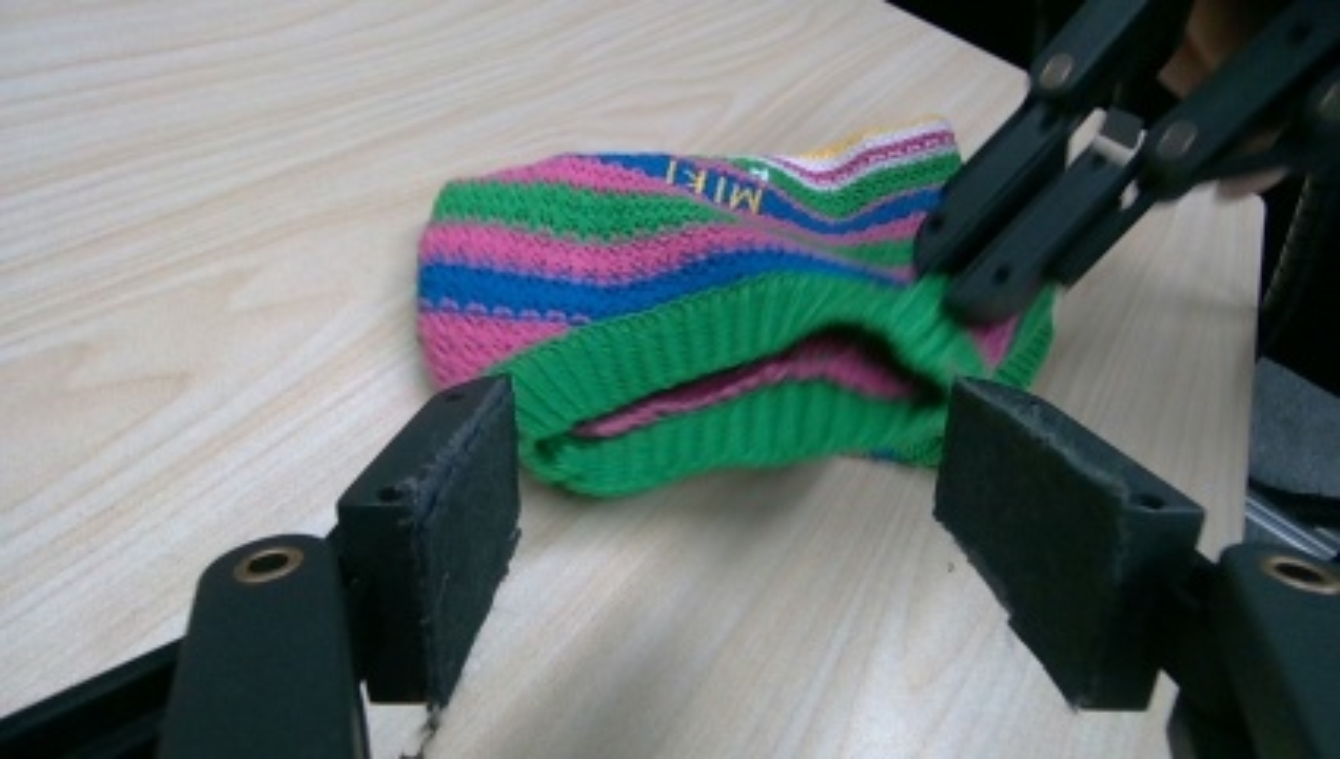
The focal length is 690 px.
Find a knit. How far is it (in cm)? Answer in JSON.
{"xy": [696, 302], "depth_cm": 15.9}
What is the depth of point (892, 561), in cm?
16.9
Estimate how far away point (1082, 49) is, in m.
0.14
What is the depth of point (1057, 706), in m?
0.15
